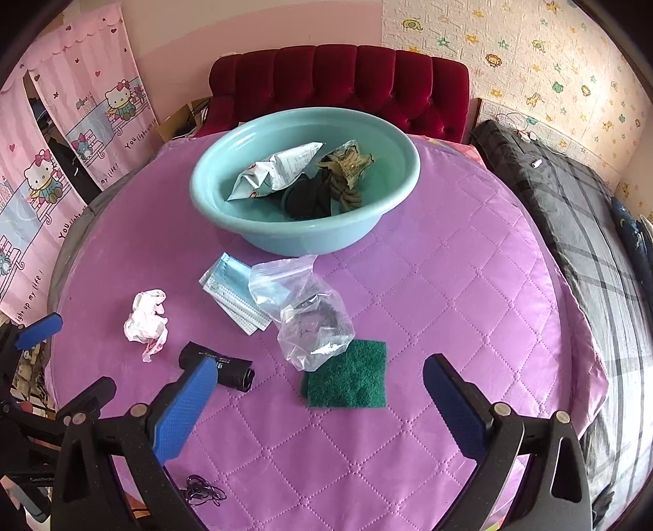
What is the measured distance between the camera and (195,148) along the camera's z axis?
450mm

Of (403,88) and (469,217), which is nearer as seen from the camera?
(469,217)

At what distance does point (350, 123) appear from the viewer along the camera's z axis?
1.041 feet

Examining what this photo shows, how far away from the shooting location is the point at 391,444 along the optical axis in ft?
0.611

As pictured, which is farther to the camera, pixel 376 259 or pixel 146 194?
pixel 146 194

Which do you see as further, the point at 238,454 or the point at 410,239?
the point at 410,239

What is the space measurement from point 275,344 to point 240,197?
0.633 feet

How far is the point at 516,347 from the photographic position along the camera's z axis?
0.690 feet

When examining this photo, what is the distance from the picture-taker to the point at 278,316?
0.203 m

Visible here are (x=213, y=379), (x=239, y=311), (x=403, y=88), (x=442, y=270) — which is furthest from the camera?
(x=403, y=88)

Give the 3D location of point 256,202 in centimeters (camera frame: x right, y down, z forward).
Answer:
(-9.6, -11.6, 34.2)

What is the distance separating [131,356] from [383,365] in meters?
0.299

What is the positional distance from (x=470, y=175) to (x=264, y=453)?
0.493 meters

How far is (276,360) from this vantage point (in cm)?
23.9

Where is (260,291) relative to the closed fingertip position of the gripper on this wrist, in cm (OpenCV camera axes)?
(-5.3, -2.9, 7.9)

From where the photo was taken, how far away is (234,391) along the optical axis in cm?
22.4

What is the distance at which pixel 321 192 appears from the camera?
0.944 ft

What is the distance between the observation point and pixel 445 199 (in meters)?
0.326

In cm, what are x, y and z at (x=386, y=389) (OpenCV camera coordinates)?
(5.9, 9.8, 21.2)

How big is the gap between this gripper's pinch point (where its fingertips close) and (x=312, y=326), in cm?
7.0

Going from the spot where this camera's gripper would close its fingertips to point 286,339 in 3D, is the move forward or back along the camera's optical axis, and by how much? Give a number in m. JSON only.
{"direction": "forward", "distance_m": 0.064}

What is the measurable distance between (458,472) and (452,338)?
14.0cm

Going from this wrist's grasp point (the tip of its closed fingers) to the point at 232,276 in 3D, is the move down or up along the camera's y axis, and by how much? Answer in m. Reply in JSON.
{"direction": "up", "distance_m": 0.043}

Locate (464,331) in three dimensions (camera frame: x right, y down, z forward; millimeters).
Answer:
(148, 51, 229)

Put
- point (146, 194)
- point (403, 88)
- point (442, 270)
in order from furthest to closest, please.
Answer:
1. point (403, 88)
2. point (146, 194)
3. point (442, 270)

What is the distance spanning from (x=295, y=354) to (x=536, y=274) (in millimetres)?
327

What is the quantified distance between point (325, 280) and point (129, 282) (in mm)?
289
